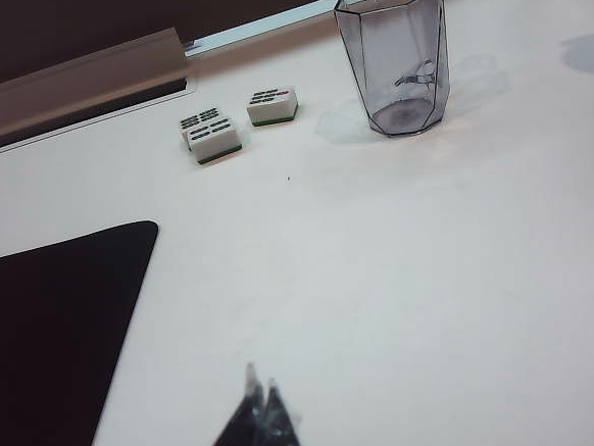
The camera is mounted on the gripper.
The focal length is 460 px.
[request] Quick one: depth of point column 296, row 174? Report lengths in centimetres. Leave out the unit.
[reply] 37.4
[request] Estimate depth: point column 380, row 266. Report lengths in centimetres. Leave out the unit.
[reply] 27.2
[request] Checking: how far is point column 447, row 172 from my camera right now? Report lengths in centimetres. Leave out the unit.
[reply] 32.1
[request] How much extra depth does point column 526, row 38 have over point column 219, row 367? Report lengths in centimetres. Leave out the unit.
[reply] 19.6
